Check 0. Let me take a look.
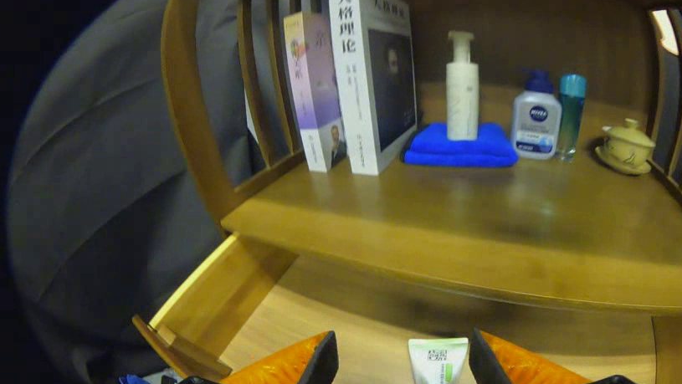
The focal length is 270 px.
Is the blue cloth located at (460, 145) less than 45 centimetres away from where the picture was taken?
yep
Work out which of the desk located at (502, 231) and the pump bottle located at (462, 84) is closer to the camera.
the desk
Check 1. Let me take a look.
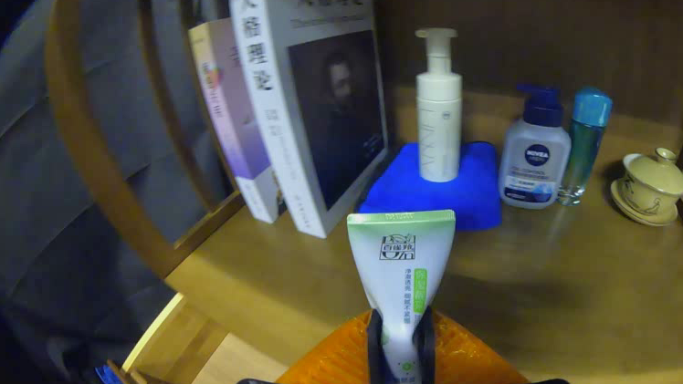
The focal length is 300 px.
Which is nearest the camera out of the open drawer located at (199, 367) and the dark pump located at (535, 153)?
the dark pump
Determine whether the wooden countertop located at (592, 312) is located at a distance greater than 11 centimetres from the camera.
yep
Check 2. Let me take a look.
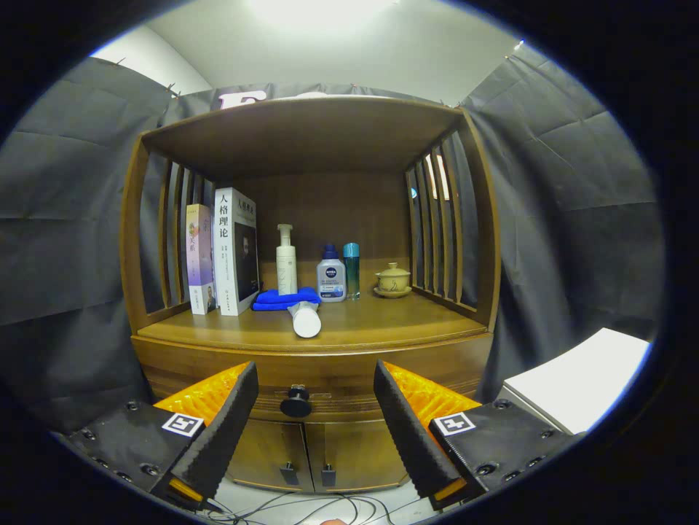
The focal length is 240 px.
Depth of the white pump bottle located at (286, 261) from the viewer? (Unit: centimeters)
about 50.3 centimetres
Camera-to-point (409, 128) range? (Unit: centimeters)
about 36.7 centimetres
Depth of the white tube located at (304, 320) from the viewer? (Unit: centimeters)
about 29.2 centimetres
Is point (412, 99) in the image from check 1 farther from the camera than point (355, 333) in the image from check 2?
yep
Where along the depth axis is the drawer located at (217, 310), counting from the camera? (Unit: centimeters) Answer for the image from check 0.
about 25.9 centimetres
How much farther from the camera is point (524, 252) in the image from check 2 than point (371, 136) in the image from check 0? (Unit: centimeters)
53.1 centimetres
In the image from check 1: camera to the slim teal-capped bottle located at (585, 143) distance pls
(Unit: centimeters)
about 19.9 centimetres
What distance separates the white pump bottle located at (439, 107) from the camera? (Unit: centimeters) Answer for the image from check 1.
about 25.5 centimetres
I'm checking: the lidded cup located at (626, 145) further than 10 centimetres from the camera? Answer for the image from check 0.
yep
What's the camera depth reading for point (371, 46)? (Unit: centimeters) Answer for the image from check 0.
about 25.5 centimetres
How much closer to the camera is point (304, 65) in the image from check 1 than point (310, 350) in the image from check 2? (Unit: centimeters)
5.6 centimetres
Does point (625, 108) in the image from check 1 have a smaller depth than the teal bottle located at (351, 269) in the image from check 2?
yep
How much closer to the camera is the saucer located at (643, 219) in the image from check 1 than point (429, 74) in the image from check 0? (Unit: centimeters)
22.9 centimetres
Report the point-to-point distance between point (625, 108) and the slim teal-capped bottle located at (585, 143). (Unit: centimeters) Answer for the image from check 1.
about 12.1 centimetres
